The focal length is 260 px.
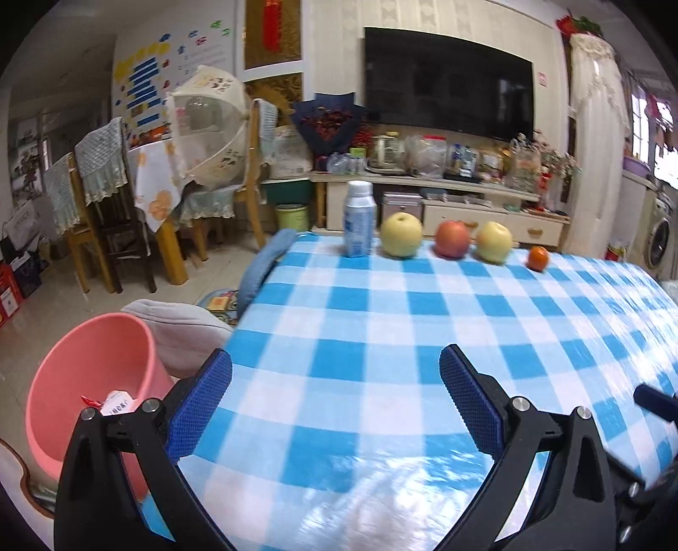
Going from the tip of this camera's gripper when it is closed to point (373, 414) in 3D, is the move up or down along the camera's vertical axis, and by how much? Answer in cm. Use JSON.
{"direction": "down", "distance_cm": 8.8}

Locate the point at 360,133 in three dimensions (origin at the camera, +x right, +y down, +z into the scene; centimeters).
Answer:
(15.8, -87.4, 141.6)

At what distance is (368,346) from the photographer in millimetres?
285

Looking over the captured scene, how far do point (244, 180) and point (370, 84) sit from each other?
38.74 inches

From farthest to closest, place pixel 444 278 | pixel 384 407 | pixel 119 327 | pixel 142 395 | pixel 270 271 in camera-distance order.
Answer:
1. pixel 270 271
2. pixel 444 278
3. pixel 119 327
4. pixel 384 407
5. pixel 142 395

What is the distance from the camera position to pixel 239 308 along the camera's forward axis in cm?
42.3

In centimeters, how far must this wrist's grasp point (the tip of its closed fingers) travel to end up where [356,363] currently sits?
14.5

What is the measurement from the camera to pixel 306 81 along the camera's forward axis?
132.9cm

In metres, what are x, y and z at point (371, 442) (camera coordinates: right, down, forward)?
(0.030, 0.138, 0.183)

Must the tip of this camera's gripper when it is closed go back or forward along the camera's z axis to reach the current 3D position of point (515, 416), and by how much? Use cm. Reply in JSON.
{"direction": "back", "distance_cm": 7.5}

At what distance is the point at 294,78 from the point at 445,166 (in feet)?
3.672

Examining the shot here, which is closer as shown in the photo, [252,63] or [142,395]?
[142,395]

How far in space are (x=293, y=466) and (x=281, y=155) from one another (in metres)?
1.614

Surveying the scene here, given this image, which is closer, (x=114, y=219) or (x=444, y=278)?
(x=444, y=278)

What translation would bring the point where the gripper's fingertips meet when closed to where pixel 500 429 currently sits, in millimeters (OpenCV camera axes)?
(49, 10, -75)

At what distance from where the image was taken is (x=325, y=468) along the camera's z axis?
0.163 metres

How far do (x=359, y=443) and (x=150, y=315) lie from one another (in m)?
0.334

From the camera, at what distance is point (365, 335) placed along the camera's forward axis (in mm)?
301

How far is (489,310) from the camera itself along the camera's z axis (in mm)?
328

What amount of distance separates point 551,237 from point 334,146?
1.592 m

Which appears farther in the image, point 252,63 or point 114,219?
point 252,63

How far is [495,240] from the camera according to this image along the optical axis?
425 millimetres

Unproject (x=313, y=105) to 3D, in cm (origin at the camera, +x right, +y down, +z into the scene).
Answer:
(-13.2, -104.2, 133.8)

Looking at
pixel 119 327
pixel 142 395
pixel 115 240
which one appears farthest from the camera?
pixel 115 240

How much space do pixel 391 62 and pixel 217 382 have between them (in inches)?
70.86

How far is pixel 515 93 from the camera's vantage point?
43.65 inches

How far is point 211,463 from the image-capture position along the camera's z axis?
0.157 m
